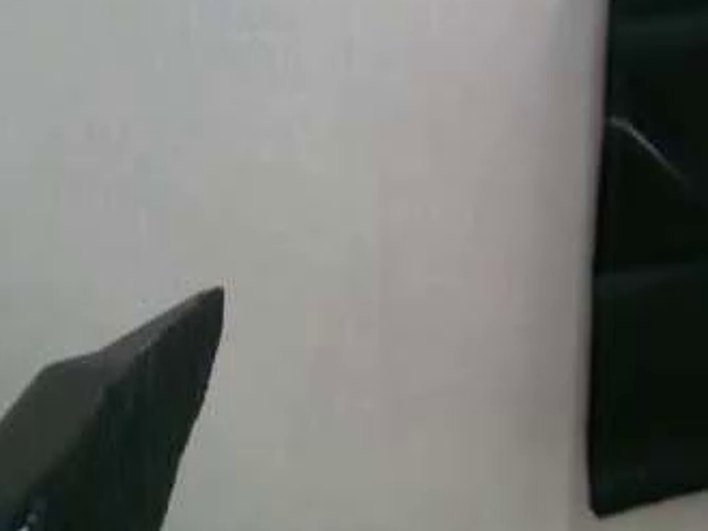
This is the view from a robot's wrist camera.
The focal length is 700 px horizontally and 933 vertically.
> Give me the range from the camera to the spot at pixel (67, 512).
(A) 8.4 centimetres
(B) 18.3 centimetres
A
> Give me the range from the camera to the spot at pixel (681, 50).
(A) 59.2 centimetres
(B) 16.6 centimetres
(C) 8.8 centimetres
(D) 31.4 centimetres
D
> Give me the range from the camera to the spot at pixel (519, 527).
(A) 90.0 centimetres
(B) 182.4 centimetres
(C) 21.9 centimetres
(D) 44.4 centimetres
D
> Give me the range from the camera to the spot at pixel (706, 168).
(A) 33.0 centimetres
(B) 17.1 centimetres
A
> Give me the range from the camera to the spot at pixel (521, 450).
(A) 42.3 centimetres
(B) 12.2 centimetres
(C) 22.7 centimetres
A
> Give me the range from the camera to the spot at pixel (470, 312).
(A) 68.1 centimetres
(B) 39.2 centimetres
B
